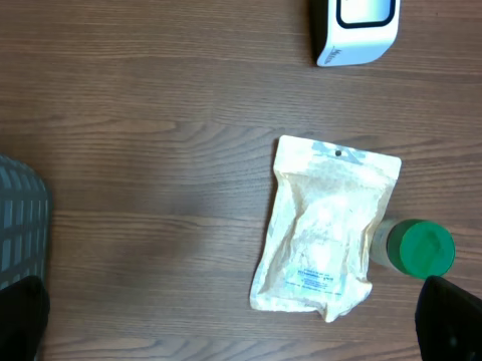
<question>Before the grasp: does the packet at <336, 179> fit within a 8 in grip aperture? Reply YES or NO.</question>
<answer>YES</answer>
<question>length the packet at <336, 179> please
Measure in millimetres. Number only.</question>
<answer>217</answer>
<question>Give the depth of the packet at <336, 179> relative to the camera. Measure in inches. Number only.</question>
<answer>16.5</answer>
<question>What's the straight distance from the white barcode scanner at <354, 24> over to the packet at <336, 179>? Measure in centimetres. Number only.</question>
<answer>18.8</answer>
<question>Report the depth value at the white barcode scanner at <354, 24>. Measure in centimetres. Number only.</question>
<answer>38.4</answer>
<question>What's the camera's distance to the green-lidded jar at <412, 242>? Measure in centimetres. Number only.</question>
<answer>36.0</answer>
